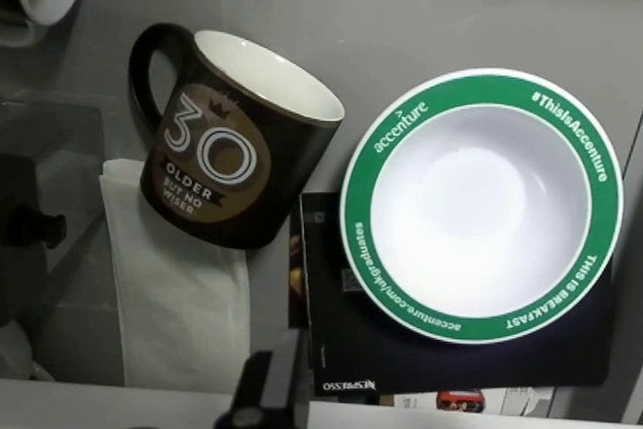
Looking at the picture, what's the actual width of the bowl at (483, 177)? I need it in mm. 165
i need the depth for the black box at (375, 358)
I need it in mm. 454
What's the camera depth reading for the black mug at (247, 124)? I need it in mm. 316
